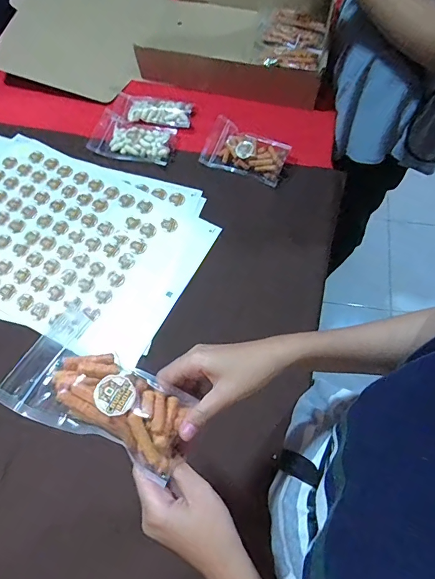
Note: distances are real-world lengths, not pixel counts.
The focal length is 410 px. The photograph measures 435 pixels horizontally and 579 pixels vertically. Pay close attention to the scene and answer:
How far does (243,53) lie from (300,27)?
0.461ft

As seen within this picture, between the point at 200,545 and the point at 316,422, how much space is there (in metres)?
0.212

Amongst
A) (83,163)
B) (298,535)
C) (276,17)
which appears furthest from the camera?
(276,17)

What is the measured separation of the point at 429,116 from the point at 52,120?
31.36 inches

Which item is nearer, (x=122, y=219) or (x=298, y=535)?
(x=298, y=535)

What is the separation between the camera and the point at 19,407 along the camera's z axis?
13.40 inches

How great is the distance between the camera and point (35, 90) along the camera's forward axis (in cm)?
85.3

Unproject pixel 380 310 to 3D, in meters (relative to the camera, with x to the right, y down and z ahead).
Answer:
(0.626, 0.080, 1.573)

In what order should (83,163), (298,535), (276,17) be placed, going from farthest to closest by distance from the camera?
1. (276,17)
2. (83,163)
3. (298,535)

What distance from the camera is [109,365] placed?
0.369m

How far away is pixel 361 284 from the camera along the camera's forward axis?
5.239 feet

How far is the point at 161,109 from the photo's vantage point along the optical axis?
82.1 centimetres

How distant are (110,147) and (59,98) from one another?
166 millimetres

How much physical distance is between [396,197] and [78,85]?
1240 millimetres

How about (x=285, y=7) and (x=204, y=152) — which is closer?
(x=204, y=152)

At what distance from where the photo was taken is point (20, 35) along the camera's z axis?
3.259ft

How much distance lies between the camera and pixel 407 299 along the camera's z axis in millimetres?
1650

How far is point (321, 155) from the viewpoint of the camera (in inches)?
32.42

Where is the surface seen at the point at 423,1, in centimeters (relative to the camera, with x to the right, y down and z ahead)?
(31.2, -43.7, 62.1)

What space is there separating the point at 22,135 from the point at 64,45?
1.131 ft

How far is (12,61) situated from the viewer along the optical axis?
1012mm

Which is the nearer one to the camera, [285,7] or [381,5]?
[381,5]

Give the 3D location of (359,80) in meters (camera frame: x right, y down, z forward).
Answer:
(0.282, -0.415, 0.813)
